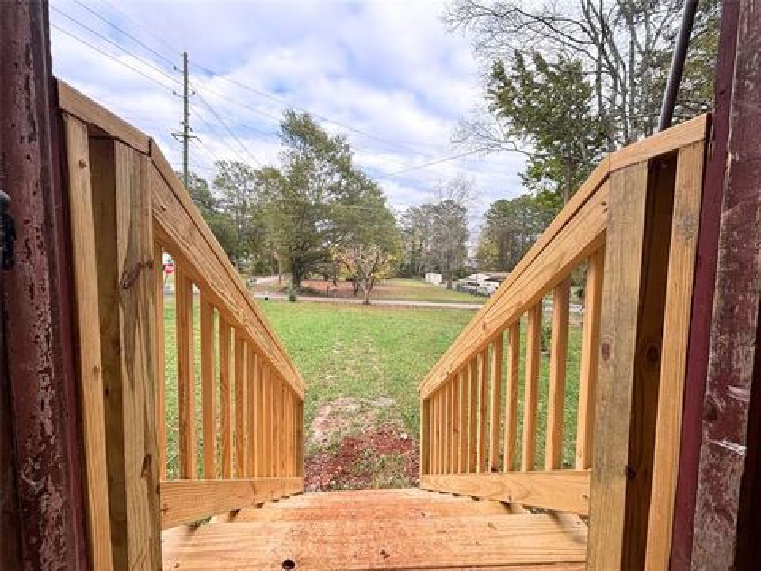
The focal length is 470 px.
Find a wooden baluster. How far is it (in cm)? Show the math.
Position in the image: (160, 357)
Edge pixels: (157, 243), (160, 478)
Size in pixels = √((160 - 157)² + (478 - 243)²) = 235 px
Real size ≈ 68.0 cm
Distance = focal length × real size / size in pixels = 470 × 68.0 / 235 = 136.0 cm
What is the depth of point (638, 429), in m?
1.278
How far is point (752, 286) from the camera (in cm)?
121.3
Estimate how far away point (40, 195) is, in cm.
122.1
